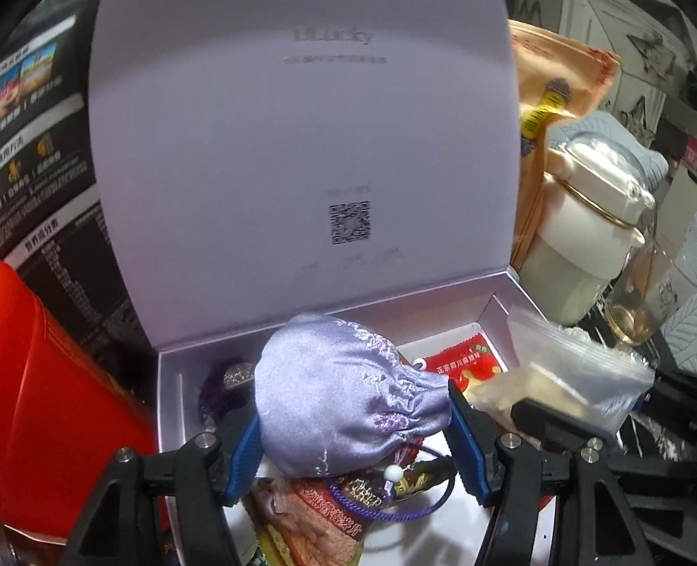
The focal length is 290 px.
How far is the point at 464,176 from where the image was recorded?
0.456ft

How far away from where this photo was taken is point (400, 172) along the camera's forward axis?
12.8 centimetres

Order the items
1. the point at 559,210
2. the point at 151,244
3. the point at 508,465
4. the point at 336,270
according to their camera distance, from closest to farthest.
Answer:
the point at 508,465, the point at 151,244, the point at 336,270, the point at 559,210

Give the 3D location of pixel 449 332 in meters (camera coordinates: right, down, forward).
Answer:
(0.074, 0.036, 0.204)

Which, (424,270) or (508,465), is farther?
(424,270)

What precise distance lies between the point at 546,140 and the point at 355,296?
0.158m

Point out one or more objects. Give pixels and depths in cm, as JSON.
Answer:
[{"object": "purple pouch", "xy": [343, 399], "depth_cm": 8.1}]

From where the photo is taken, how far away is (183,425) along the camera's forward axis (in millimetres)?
122

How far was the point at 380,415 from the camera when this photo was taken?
3.19 inches

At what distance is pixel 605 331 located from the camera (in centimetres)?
21.6

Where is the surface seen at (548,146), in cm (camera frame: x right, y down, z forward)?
(13.1, -9.4, 14.5)

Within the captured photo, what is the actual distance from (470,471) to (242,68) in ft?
0.535

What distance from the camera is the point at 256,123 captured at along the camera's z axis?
0.331ft

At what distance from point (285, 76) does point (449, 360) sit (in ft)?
0.620

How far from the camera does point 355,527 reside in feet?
0.260

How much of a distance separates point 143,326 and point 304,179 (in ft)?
0.344

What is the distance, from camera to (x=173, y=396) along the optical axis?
0.123 metres

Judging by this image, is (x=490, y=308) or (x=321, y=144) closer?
(x=321, y=144)
